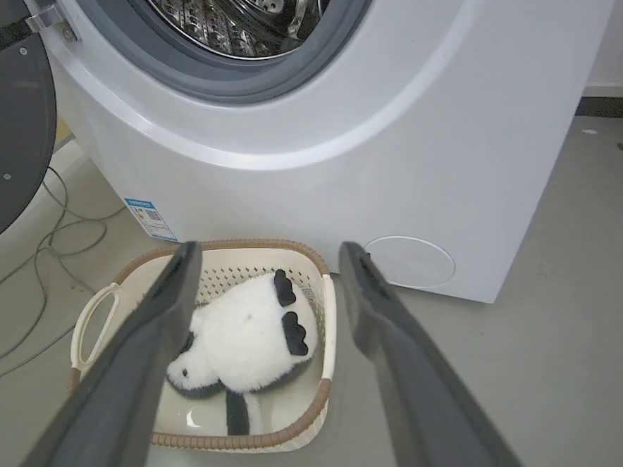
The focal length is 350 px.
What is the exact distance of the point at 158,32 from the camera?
40.3 cm

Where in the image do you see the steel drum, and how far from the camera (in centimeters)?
(237, 17), 62.2 centimeters

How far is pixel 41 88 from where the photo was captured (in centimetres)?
36.2

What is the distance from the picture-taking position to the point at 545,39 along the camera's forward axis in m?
0.25

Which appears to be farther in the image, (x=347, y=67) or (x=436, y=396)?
(x=347, y=67)

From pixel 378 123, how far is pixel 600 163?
56.5 cm

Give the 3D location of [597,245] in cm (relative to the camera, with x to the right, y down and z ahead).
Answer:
(42.7, 1.8, 56.6)

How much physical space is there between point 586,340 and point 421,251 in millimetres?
241

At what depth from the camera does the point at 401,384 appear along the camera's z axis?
0.239 feet

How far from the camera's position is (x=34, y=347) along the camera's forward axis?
1.875 ft

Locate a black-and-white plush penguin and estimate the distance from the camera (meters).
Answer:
(243,334), 0.403 meters

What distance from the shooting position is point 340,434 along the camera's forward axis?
0.43 metres

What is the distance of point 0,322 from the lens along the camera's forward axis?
62.2 cm

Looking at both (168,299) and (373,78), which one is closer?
(168,299)

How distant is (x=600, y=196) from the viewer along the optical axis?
0.63m

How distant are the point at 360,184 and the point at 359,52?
136 mm

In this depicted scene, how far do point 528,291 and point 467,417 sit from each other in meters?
0.54

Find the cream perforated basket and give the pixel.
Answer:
[326,326]

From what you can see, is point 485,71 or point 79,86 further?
point 79,86

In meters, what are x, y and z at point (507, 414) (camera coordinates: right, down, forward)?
(0.226, 0.211, 0.430)
